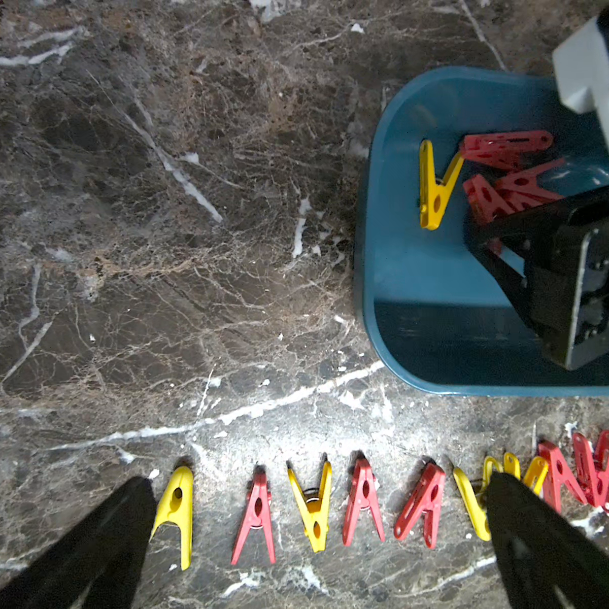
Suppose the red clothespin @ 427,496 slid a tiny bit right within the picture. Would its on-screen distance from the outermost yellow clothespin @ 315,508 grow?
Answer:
yes
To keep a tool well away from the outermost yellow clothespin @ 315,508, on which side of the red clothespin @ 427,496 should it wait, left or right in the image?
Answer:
right
